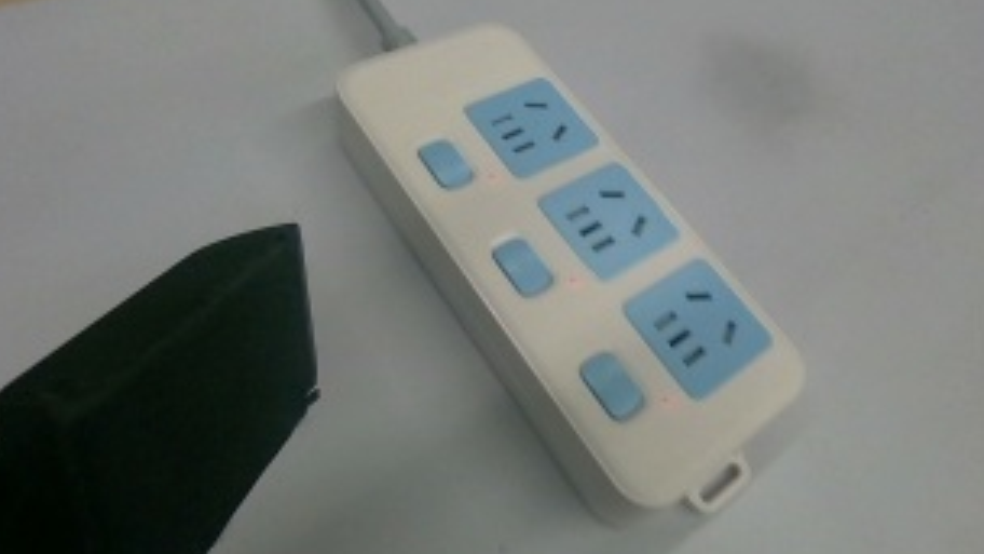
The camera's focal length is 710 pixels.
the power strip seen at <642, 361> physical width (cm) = 7
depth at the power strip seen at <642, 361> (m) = 0.19
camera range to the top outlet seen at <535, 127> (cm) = 23
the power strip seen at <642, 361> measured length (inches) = 7
